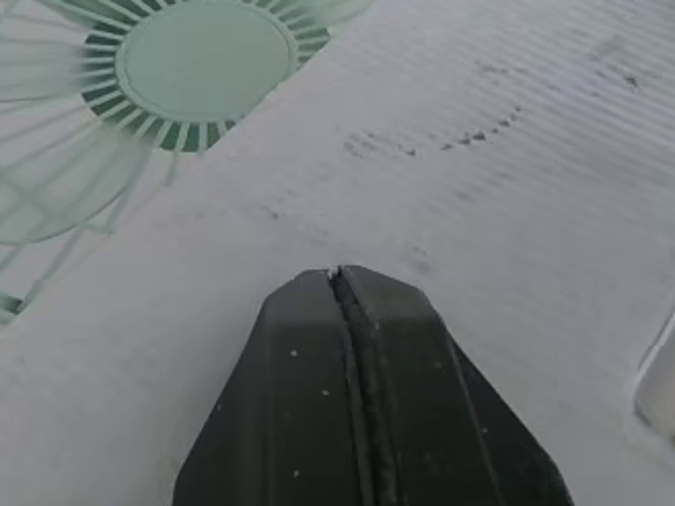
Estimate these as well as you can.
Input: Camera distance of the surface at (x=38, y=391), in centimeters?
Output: roughly 9.2 cm
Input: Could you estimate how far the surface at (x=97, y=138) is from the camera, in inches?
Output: roughly 4.6 in
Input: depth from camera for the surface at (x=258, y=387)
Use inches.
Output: roughly 2.9 in
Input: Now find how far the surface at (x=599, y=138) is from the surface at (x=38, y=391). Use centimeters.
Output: roughly 8.3 cm
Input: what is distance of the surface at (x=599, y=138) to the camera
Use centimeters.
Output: roughly 11.9 cm
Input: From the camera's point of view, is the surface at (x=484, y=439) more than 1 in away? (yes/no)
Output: yes
